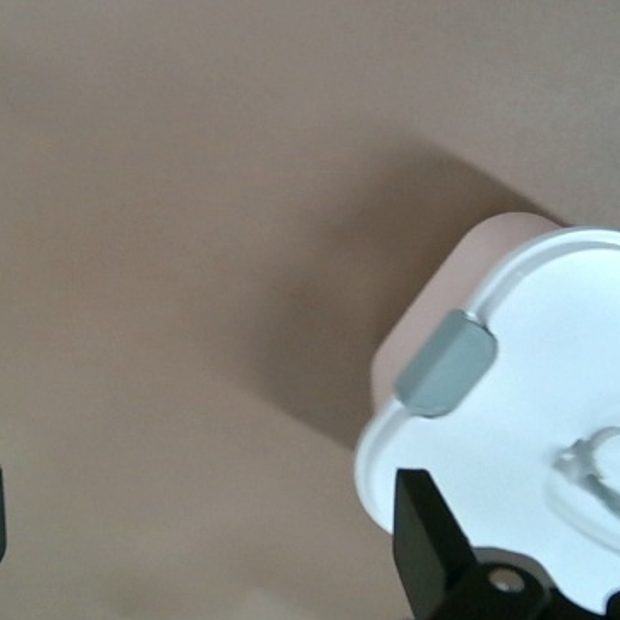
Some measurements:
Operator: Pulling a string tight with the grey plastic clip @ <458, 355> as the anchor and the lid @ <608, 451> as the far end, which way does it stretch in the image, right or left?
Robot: right
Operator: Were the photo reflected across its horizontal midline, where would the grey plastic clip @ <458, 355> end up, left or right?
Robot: right
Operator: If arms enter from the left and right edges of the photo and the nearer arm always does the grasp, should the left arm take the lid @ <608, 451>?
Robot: no
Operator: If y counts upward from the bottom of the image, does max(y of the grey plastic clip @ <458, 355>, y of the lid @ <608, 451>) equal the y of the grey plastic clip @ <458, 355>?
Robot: yes
